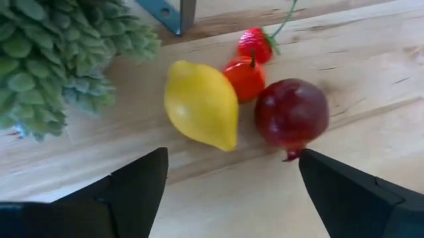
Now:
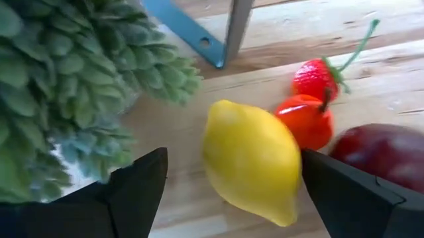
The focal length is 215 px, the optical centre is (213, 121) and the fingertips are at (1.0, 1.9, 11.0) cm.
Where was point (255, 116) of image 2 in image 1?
[203, 71]
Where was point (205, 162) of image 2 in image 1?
[168, 109]
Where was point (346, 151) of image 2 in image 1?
[266, 98]
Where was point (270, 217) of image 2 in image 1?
[217, 145]
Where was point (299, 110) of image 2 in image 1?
[237, 67]
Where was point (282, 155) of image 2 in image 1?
[223, 101]
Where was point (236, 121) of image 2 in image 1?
[190, 75]
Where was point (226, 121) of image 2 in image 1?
[182, 76]
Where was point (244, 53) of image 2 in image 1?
[199, 22]
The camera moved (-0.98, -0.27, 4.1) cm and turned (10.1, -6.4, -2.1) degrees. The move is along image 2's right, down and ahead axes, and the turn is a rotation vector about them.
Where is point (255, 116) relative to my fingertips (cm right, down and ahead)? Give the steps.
Match in image 1: (203, 71)
Lens distortion: small
Without the rotation = (203, 71) rotated by (-10.1, 6.4, 2.1) degrees = (228, 110)
Disparity in x = 228 - 255 = -27 px
Pixels from centre = 228 - 213 = 15 px
Depth = (focal length * move right - pixels from centre * move ahead) / disparity = (215 * (-0.98) - 15 * 4.1) / (-27) = (-210.7 - 61.5) / (-27) = -272.2 / (-27) = 10.1 cm
Right of the camera = (x - centre x) * depth / focal length = (255 - 213) * 10.1 / 215 = 2.0 cm
Down from the camera = (y - centre y) * depth / focal length = (116 - 121) * 10.1 / 215 = -0.2 cm
From the fingertips = (right, down, depth) - fingertips = (2.0, -0.2, 10.1) - (1.0, 1.9, 11.0) = (1.0, -2.1, -0.9) cm
Would the fingertips close on that exact spot? no
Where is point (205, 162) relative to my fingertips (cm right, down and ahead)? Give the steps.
Match in image 1: (168, 109)
Lens distortion: small
Without the rotation = (168, 109) rotated by (-10.1, 6.4, 2.1) degrees = (192, 146)
Disparity in y = 146 - 162 = -16 px
Pixels from centre = 146 - 121 = 25 px
Depth = (focal length * move down - pixels from centre * move ahead) / disparity = (215 * (-0.27) - 25 * 4.1) / (-16) = (-58.05 - 102.5) / (-16) = -160.55 / (-16) = 10.0 cm
Right of the camera = (x - centre x) * depth / focal length = (205 - 213) * 10.0 / 215 = -0.4 cm
Down from the camera = (y - centre y) * depth / focal length = (162 - 121) * 10.0 / 215 = 1.9 cm
From the fingertips = (right, down, depth) - fingertips = (-0.4, 1.9, 10.0) - (1.0, 1.9, 11.0) = (-1.4, 0.0, -1.0) cm
Would the fingertips close on that exact spot? yes
